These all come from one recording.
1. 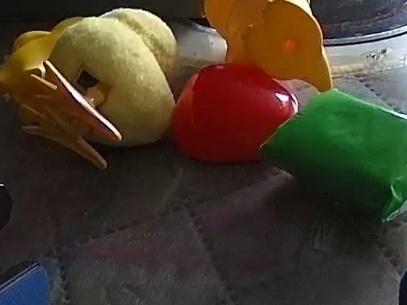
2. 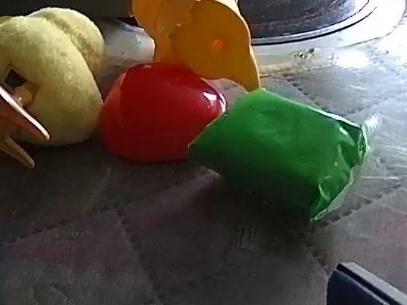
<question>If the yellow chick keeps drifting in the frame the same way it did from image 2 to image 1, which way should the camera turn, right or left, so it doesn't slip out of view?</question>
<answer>Right.</answer>
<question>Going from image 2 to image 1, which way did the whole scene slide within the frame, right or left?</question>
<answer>Right.</answer>
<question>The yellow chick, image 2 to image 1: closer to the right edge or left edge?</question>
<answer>Right edge.</answer>
